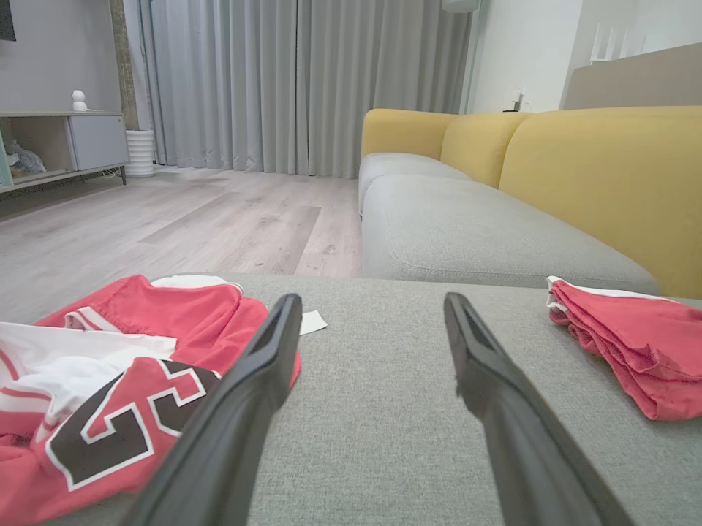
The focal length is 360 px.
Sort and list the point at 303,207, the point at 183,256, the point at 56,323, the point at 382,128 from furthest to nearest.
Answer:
the point at 382,128 → the point at 303,207 → the point at 183,256 → the point at 56,323

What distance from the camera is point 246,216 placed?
216.7 cm

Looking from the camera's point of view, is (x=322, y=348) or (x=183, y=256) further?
(x=183, y=256)

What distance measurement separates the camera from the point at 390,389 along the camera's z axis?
26.9cm

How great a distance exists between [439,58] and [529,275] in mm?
3461

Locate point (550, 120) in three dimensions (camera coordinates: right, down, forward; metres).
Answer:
(0.745, -0.531, 1.295)

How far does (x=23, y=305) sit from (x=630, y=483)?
1487 millimetres

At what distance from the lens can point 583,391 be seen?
26.8cm

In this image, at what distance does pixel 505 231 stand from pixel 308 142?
323.2 cm

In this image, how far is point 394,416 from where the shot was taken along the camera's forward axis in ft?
0.800

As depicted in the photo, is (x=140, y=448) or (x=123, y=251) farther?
(x=123, y=251)

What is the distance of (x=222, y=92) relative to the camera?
3551 mm

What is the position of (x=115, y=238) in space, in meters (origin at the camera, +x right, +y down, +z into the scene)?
(-1.075, -0.111, 1.679)

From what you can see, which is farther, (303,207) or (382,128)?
(382,128)

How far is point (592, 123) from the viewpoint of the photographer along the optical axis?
3.397 feet

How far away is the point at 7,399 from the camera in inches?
8.17

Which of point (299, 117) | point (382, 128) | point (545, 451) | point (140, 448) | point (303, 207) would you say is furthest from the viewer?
point (299, 117)

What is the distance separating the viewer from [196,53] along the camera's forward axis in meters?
3.441

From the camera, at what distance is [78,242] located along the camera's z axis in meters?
1.617

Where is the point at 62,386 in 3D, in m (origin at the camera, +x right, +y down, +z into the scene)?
(-0.164, 0.070, 0.203)

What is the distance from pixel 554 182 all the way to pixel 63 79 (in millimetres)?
3149

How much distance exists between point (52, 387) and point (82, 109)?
305.0cm

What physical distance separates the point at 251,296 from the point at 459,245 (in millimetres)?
450
